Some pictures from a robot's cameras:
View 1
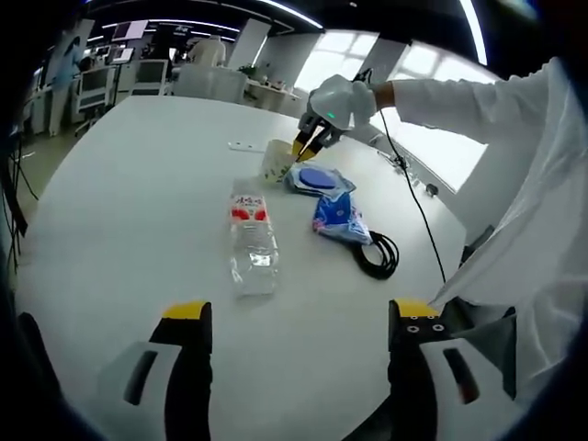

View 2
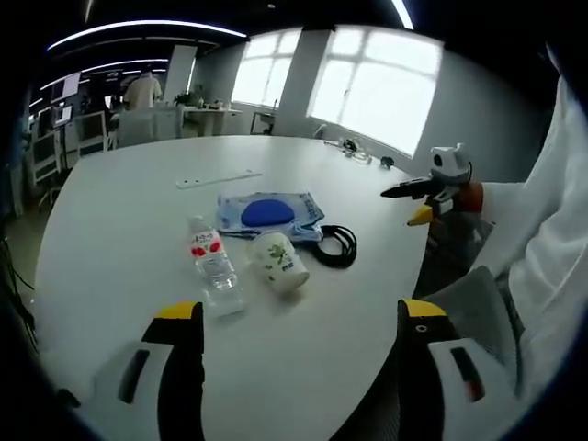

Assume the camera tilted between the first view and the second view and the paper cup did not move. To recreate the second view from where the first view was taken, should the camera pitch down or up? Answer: up
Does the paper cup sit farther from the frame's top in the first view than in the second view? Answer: no
